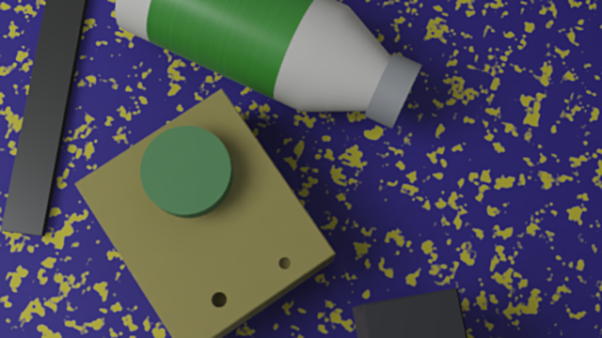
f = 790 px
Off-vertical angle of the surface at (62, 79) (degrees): 90
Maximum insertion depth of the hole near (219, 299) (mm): 8
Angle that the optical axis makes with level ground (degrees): 79
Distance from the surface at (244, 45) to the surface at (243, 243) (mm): 81
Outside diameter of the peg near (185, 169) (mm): 35
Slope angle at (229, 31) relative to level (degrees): 31
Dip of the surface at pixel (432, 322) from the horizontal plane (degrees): 0
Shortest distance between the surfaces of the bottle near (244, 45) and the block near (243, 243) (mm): 10
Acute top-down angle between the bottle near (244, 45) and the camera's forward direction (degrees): 62
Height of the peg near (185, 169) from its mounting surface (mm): 11
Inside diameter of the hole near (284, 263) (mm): 5
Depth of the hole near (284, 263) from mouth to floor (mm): 3
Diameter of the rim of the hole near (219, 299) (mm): 6
